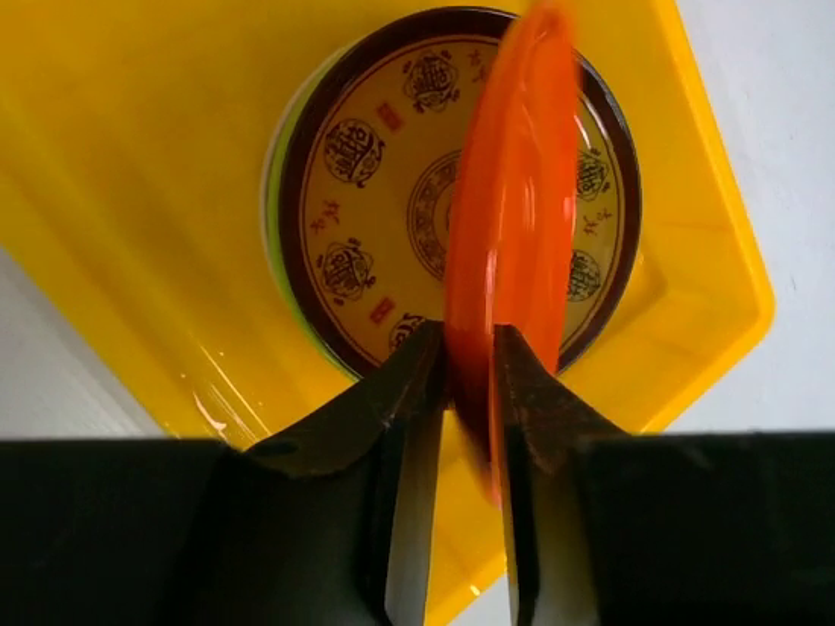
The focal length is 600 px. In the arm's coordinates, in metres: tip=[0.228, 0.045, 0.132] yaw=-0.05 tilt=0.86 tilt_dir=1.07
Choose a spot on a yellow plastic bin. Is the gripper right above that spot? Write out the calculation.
Yellow plastic bin: at (167, 22)
Going straight down, the gripper lands at: (466, 334)
Offset right in the image ~ -0.064 m
Offset up in the image ~ 0.098 m
Image right, in the arm's axes = (cos(yaw), sin(yaw)) = (cos(-0.05), sin(-0.05)) = (0.999, -0.050)
Image up, in the arm's axes = (-sin(yaw), cos(yaw)) = (0.050, 0.999)
Move = offset right * image right + offset up * image up = -0.064 * (0.999, -0.050) + 0.098 * (0.050, 0.999) = (-0.059, 0.101) m
Goal = tip + move = (0.228, 0.045) + (-0.059, 0.101) = (0.169, 0.146) m
Length of the move = sqrt((-0.059)**2 + 0.101**2) = 0.117 m
Lined up (within 0.02 m)? 0.117 >= 0.02, so no
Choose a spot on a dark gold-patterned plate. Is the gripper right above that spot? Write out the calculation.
Dark gold-patterned plate: at (362, 163)
Going straight down, the gripper lands at: (466, 334)
Offset right in the image ~ -0.004 m
Offset up in the image ~ 0.046 m
Image right, in the arm's axes = (cos(yaw), sin(yaw)) = (cos(-0.05), sin(-0.05)) = (0.999, -0.050)
Image up, in the arm's axes = (-sin(yaw), cos(yaw)) = (0.050, 0.999)
Move = offset right * image right + offset up * image up = -0.004 * (0.999, -0.050) + 0.046 * (0.050, 0.999) = (-0.002, 0.046) m
Goal = tip + move = (0.228, 0.045) + (-0.002, 0.046) = (0.226, 0.091) m
Length of the move = sqrt((-0.002)**2 + 0.046**2) = 0.046 m
Lined up (within 0.02 m)? 0.046 >= 0.02, so no
